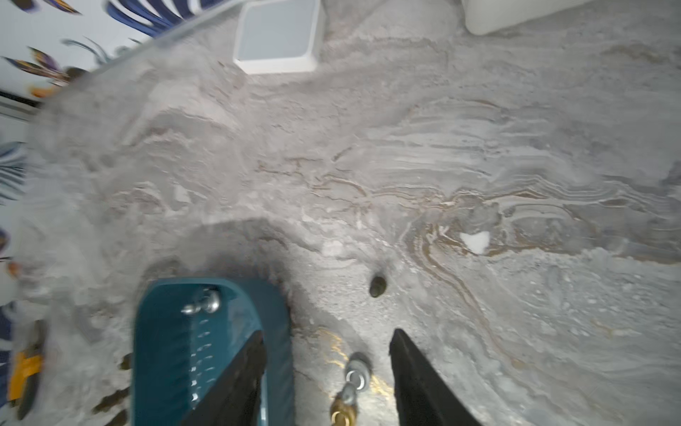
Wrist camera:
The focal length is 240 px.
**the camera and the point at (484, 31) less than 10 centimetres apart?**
no

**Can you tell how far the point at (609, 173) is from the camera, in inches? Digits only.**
7.1

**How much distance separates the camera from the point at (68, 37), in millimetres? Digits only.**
416

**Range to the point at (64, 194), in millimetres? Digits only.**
429

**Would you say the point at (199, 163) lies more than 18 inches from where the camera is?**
no

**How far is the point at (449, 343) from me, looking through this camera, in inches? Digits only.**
8.0

